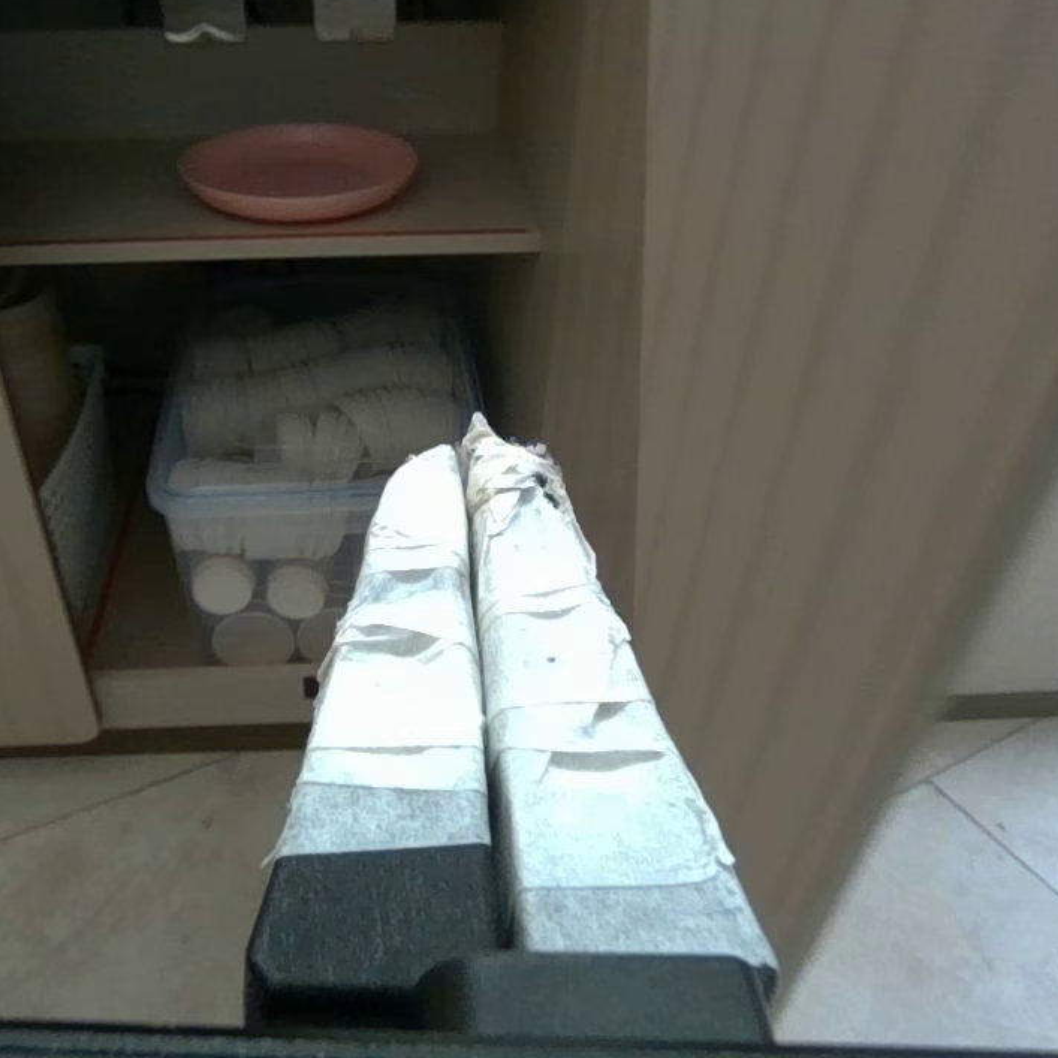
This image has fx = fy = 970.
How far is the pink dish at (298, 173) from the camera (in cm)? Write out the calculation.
Real size: about 19.5 cm
Edge pixels: (181, 173), (413, 173)
Size in pixels = 413 - 181 = 232 px
Distance from the camera = focal length * real size / size in pixels = 970 * 19.5 / 232 = 81.5 cm
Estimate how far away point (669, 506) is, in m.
0.523
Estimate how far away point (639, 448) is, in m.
0.558
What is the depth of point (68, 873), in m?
0.872
